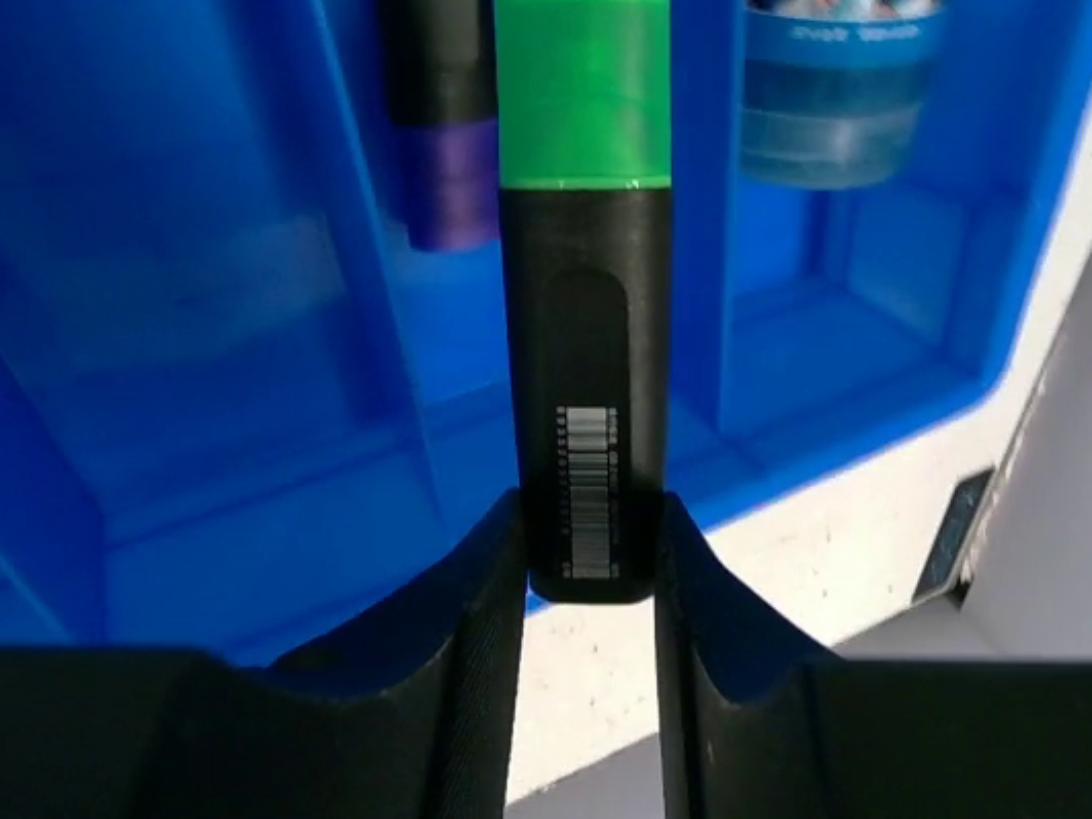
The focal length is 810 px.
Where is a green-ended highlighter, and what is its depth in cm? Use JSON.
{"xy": [583, 19], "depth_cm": 10.2}
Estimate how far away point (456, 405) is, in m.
0.245
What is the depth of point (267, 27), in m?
0.169
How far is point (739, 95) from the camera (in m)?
0.177
